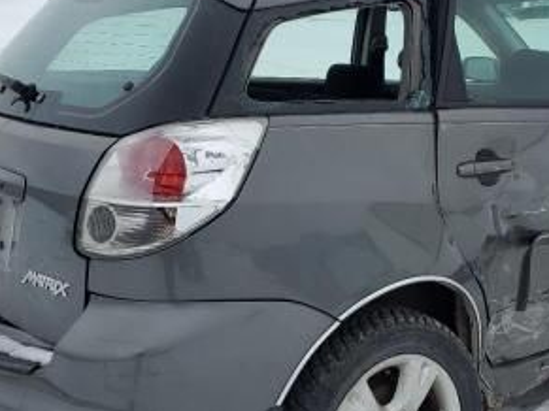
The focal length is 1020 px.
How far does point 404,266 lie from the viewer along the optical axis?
277cm

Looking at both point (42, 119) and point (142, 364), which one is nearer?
point (142, 364)

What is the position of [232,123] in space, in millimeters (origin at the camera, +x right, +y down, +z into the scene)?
(-103, -207, 2606)

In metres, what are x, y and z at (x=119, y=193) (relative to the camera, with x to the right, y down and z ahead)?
(-0.38, -0.03, 2.57)

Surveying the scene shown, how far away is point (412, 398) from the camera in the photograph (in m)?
2.85

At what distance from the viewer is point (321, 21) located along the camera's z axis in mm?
2908

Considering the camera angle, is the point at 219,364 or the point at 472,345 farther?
the point at 472,345

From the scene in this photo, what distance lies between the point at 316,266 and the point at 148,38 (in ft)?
2.67

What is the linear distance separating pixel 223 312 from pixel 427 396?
0.74 metres

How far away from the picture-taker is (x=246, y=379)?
8.38 ft

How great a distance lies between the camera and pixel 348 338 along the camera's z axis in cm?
272

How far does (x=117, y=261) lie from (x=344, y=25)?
0.99m

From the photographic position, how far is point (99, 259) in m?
2.58

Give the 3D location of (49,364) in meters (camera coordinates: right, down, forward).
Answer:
(-0.54, 0.39, 2.59)

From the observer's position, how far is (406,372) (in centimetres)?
284

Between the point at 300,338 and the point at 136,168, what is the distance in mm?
588

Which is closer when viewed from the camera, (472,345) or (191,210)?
(191,210)

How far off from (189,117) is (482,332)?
1.13 metres

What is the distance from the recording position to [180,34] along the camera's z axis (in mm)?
2715

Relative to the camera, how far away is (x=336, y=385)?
2669mm

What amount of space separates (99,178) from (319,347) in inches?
28.0
